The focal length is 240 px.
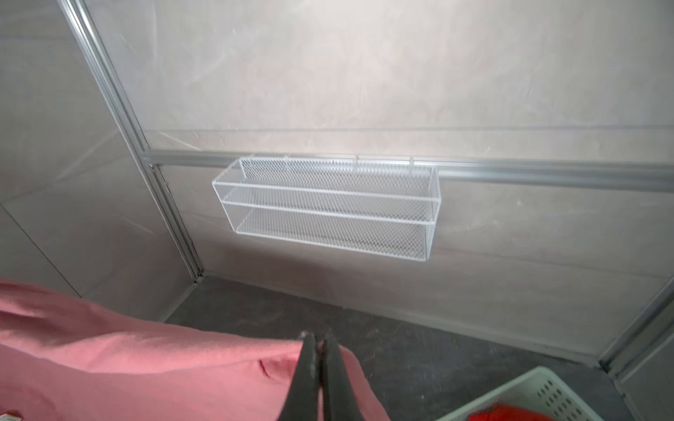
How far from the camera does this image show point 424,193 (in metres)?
0.447

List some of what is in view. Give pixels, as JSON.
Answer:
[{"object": "bright scarlet t-shirt", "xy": [507, 414]}, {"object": "white wire shelf", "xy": [328, 208]}]

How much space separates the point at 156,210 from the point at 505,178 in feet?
2.997

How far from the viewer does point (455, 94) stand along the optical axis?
15.24 inches

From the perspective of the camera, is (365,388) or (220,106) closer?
(365,388)

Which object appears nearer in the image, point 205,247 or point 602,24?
point 602,24

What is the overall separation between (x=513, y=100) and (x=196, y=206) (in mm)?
799

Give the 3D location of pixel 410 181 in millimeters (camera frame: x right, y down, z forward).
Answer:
(167, -50, 454)

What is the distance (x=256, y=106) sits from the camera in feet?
1.658

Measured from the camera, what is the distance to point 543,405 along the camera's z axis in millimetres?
462

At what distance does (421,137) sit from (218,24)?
1.405ft

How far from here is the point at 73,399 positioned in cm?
19.8

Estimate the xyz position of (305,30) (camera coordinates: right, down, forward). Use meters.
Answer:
(-0.030, -0.288, 0.405)

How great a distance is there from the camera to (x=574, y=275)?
0.477 m

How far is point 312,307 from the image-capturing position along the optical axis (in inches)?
27.81

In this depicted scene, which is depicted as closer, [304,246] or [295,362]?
[295,362]

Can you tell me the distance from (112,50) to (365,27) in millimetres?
591

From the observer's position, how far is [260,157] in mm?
536
